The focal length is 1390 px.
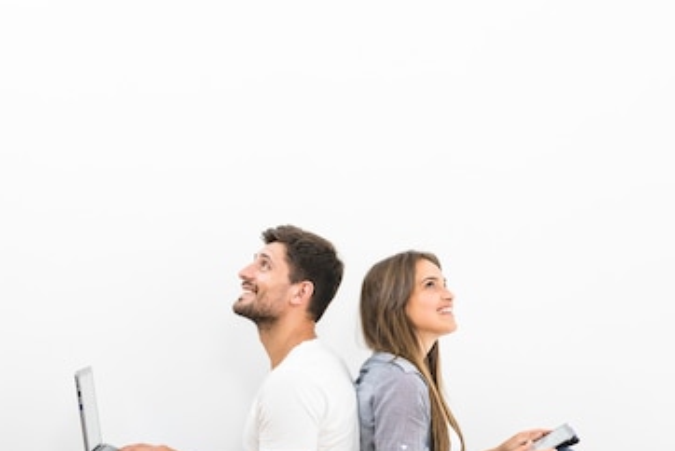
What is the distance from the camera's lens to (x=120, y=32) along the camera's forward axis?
3.69m

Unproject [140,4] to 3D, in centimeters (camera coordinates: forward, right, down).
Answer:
(369, -52, -58)

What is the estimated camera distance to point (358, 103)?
3.67 metres

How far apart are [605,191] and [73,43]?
1454 millimetres

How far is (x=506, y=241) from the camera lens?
144 inches

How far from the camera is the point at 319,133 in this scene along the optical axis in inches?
144

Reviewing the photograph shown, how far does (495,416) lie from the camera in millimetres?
3627

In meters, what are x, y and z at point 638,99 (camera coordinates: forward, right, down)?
(3.68, 0.79, -0.33)

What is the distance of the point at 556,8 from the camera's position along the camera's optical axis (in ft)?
12.1

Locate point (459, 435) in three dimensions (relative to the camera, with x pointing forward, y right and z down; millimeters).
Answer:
(3256, 287, 492)

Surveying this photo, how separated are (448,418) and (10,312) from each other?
1231 mm

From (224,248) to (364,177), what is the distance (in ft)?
1.35

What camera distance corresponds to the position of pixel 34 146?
3678 millimetres

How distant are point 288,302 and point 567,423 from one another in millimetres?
809

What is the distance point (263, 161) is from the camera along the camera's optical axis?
3.66 m

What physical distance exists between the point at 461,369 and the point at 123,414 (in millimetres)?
897

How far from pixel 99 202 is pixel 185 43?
1.56 feet

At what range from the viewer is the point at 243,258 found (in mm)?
3650

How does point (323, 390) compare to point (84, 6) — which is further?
point (84, 6)
